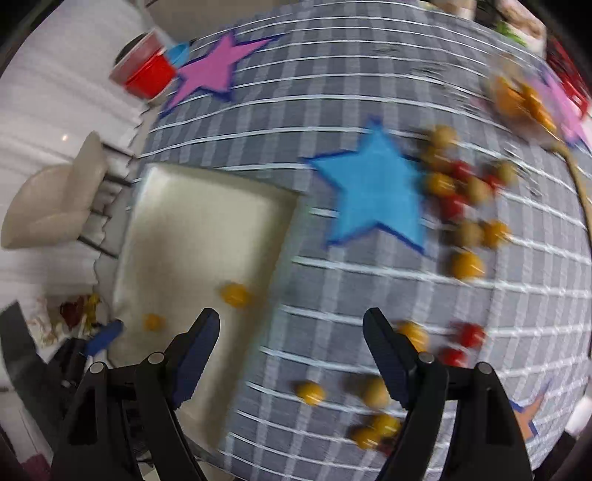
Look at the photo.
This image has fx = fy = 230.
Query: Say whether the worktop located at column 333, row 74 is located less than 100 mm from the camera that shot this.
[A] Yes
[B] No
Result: [B] No
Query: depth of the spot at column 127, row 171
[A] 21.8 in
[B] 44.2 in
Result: [B] 44.2 in
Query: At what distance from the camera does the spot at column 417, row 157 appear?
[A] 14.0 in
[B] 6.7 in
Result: [B] 6.7 in
